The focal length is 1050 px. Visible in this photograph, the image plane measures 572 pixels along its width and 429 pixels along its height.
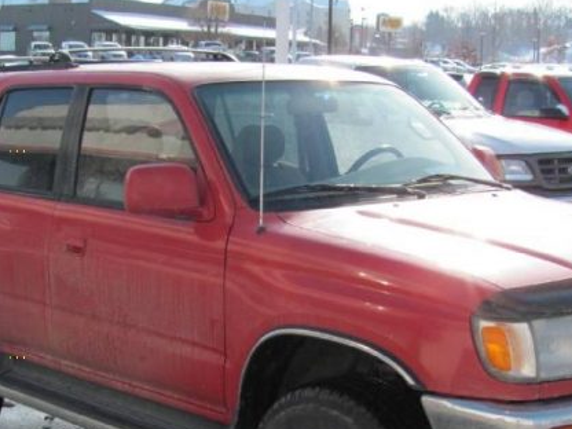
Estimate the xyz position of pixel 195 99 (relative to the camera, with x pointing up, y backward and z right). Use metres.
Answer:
(0.48, -4.43, -0.38)

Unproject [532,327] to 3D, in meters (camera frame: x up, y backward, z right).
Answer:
(-0.35, -3.25, 0.77)

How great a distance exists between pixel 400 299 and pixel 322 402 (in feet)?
1.54

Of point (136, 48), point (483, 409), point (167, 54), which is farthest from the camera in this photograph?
point (136, 48)

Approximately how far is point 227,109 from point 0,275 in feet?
4.80

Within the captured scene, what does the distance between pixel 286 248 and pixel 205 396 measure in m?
0.75

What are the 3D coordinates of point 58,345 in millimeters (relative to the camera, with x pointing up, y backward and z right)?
(-600, -4769, -1041)

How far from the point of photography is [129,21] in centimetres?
5135

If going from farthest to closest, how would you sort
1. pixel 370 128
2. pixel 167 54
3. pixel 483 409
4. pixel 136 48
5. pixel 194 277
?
pixel 136 48 → pixel 167 54 → pixel 370 128 → pixel 194 277 → pixel 483 409

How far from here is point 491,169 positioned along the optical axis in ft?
18.9

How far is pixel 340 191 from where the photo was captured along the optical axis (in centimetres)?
431

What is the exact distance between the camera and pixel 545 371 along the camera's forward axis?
128 inches

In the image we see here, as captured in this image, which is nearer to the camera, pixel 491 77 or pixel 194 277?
pixel 194 277

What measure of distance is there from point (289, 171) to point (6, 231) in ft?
4.99

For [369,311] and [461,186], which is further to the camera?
[461,186]

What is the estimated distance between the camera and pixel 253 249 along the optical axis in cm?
388

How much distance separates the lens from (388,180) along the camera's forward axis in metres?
4.52

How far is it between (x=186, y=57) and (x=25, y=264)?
98.3 inches

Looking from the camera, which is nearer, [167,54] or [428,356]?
[428,356]

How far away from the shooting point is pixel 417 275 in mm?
3423

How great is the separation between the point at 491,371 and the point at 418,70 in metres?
9.50

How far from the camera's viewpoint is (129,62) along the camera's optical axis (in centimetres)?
531

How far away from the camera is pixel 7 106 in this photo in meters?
5.29
